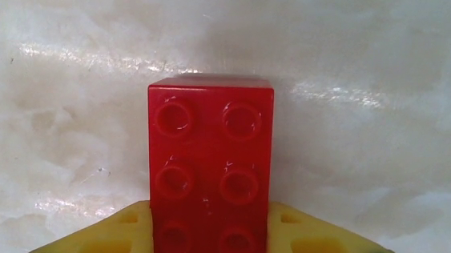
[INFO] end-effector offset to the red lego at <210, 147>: right: 2 millimeters, then up: 28 millimeters, then back: 3 millimeters
